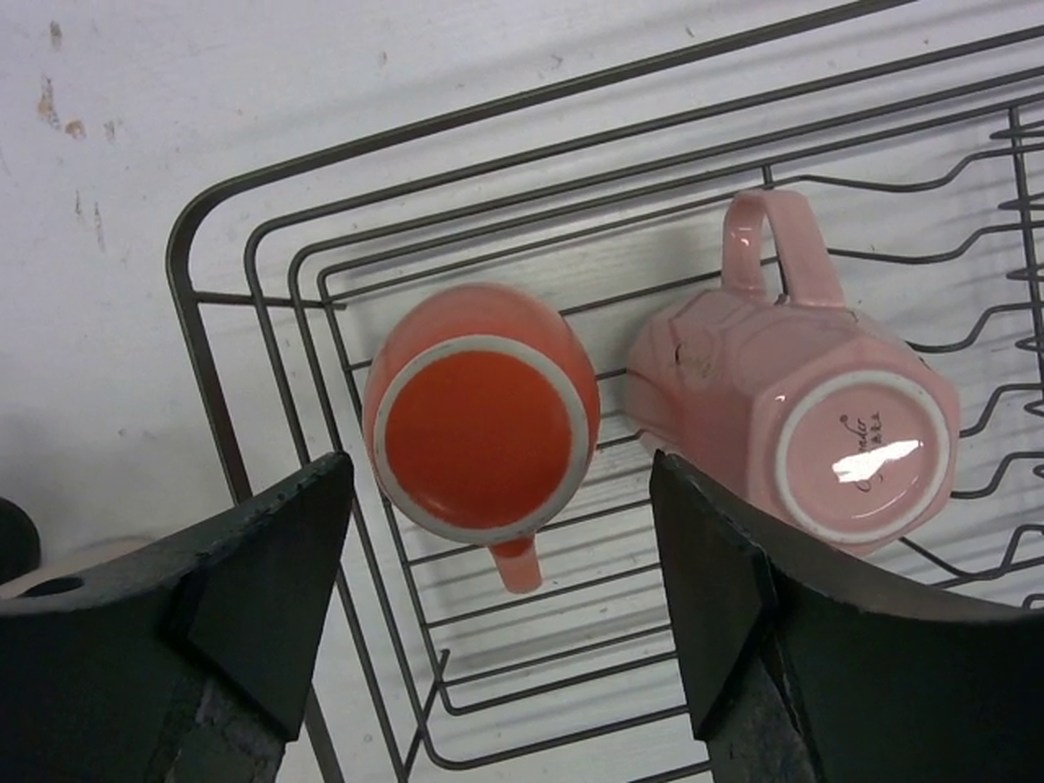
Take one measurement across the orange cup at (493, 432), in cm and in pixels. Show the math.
True size ≈ 6.8 cm
Edges: (367, 379), (586, 471)
Size in pixels = sqrt((586 - 367)^2 + (471 - 379)^2) = 238 px
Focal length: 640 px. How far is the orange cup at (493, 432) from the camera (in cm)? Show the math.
Depth = focal length * true size / size in pixels = 640 * 6.8 / 238 = 18.3 cm
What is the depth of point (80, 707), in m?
0.063
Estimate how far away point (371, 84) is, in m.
0.276
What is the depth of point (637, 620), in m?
0.319
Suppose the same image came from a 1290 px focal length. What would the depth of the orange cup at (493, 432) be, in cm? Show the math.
Depth = focal length * true size / size in pixels = 1290 * 6.8 / 238 = 36.9 cm
